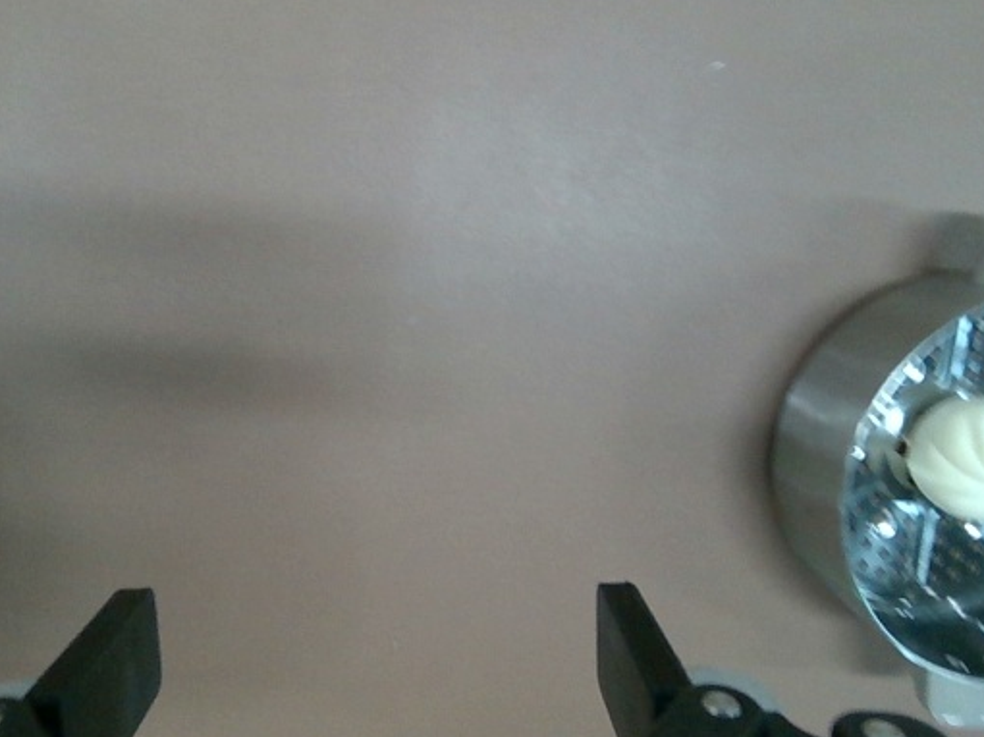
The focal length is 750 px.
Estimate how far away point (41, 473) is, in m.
0.456
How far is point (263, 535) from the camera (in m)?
0.472
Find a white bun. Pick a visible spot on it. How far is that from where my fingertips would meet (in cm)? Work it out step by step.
Where the fingertips would meet: at (379, 597), depth: about 16.4 cm
White bun: at (973, 454), depth: about 45.3 cm
Forward = object depth - fingertip depth = 45.3 - 16.4 = 28.9 cm
Right of the fingertips: about 34.5 cm
Down from the fingertips: about 1.9 cm
Total distance = sqrt(forward^2 + right^2 + down^2) = sqrt(28.9^2 + 34.5^2 + 1.9^2) = 45.0 cm
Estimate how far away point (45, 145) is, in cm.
42.5
